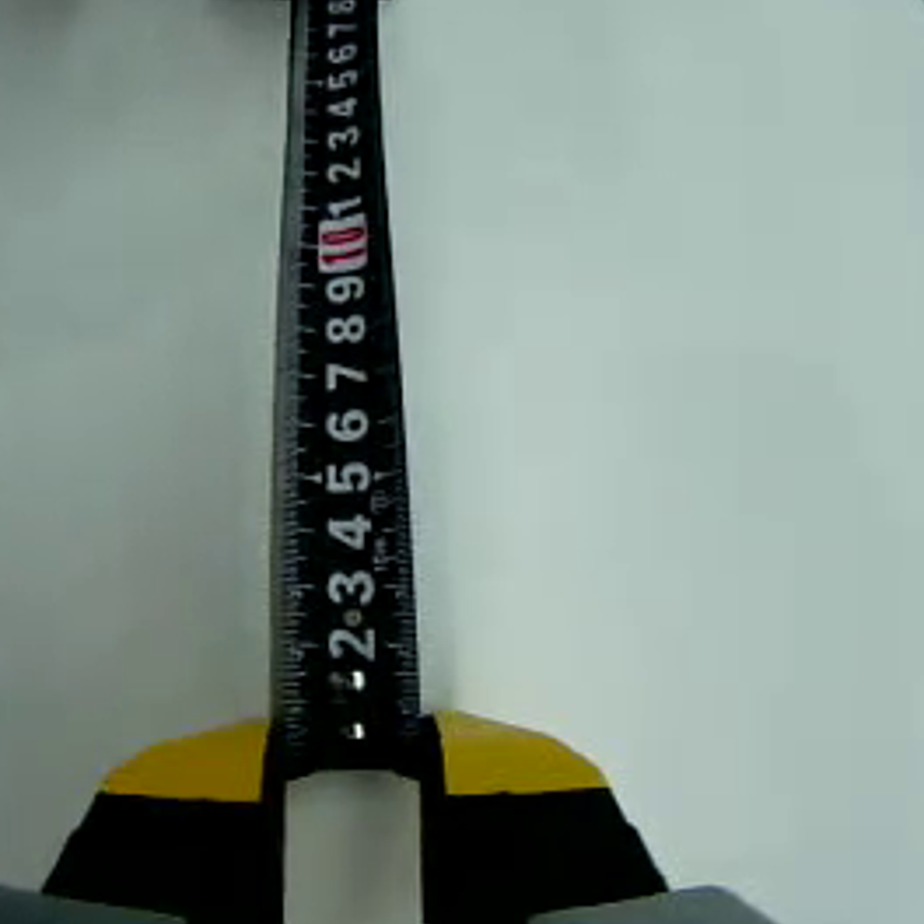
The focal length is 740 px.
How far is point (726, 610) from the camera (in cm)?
13.4
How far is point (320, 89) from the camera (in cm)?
17.0
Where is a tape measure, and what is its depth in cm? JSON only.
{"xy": [351, 705], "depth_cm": 11.0}
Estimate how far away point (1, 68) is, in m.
0.191
